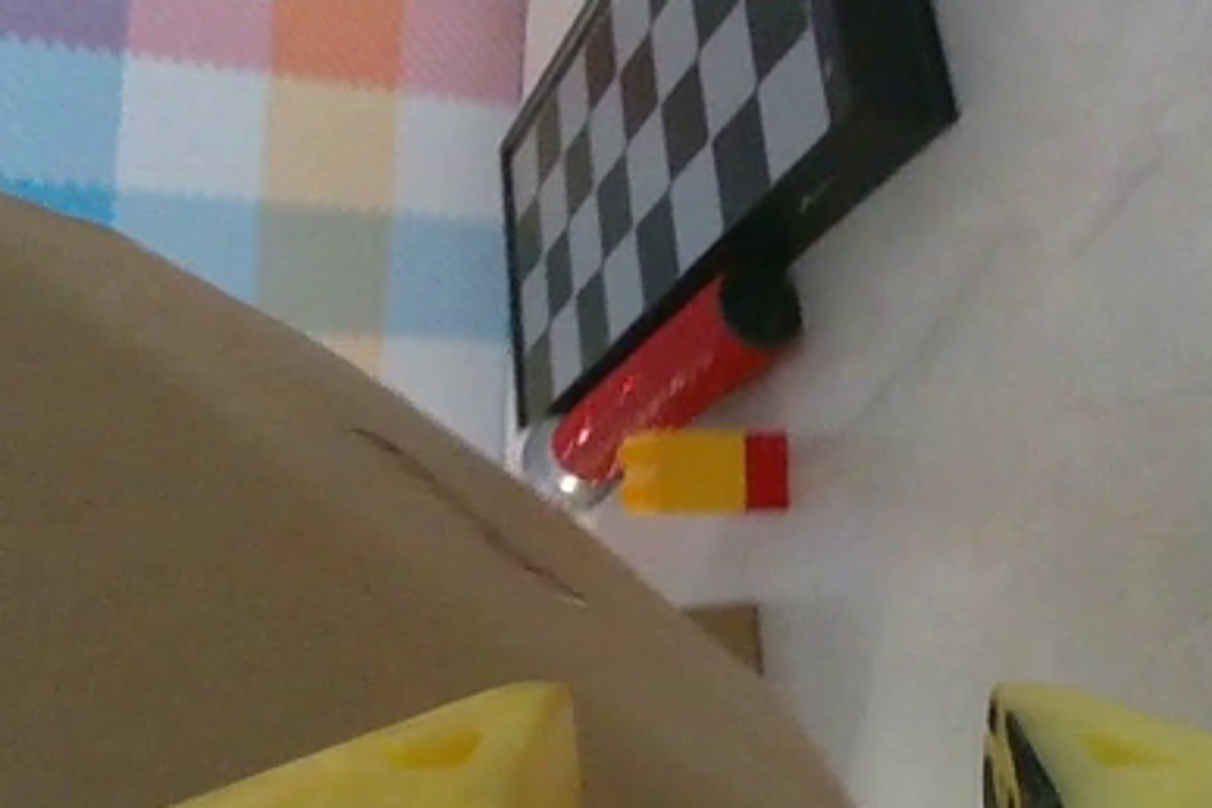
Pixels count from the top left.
**Question:** the red cylinder at [743, 317] how wide
[cm]
**Answer:** 3.7 cm.

**Question:** Quick one: the brown cardboard box at [136, 552] or the red cylinder at [743, 317], which is farther out from the camera?
**Answer:** The red cylinder.

